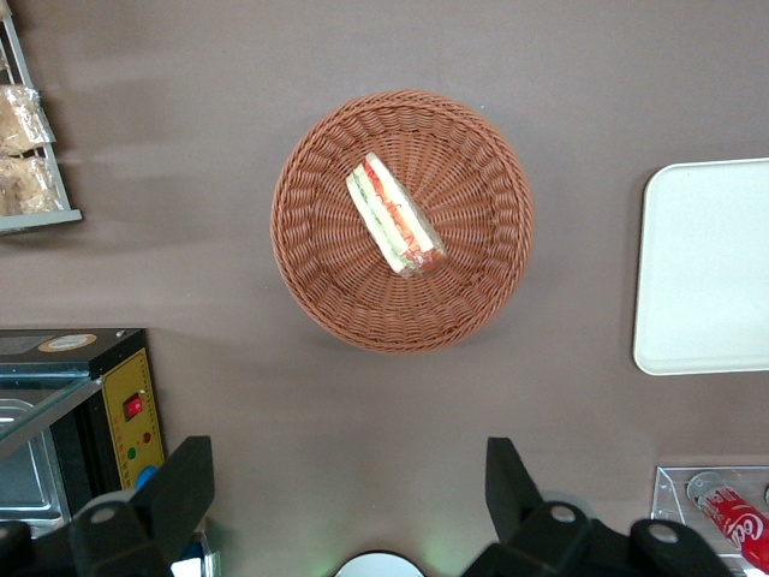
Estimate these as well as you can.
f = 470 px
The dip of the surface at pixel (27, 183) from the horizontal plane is 16°.
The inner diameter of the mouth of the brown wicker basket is 274 mm.
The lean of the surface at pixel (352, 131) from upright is 29°.
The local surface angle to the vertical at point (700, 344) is 90°.
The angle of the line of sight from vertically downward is 14°.
